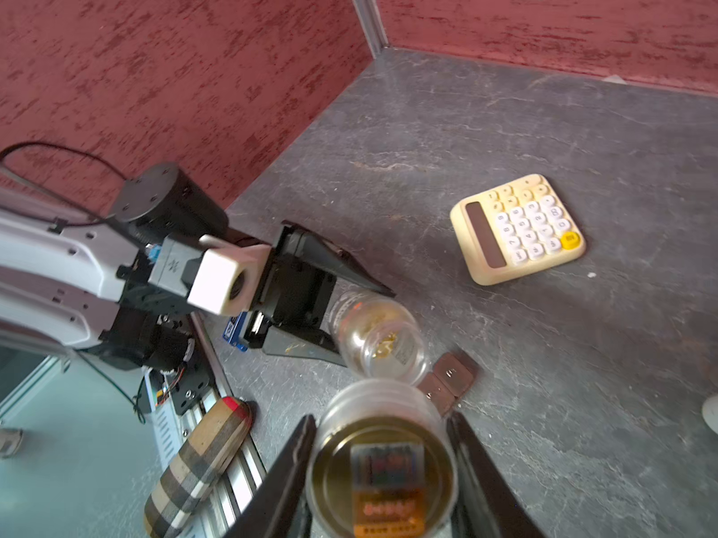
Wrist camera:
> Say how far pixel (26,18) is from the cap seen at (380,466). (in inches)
29.6 in
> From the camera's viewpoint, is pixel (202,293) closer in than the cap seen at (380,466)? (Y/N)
N
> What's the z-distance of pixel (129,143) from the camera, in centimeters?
61.4 cm
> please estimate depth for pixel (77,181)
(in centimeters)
60.0 cm
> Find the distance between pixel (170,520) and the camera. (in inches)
14.8 in
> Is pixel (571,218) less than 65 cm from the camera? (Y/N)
Y
